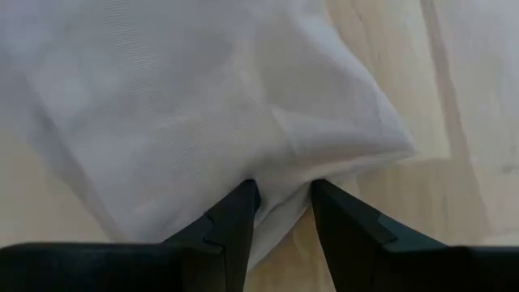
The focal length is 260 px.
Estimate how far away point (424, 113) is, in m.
0.127
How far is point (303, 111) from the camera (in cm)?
11.7
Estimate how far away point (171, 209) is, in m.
0.110
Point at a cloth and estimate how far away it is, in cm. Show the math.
Position in the image: (173, 98)
Endpoints: (24, 133), (406, 133)
Size in pixels = 406 - 24 = 382 px
Real size: about 17.1 cm
Depth = focal length * real size / size in pixels = 260 * 17.1 / 382 = 11.6 cm
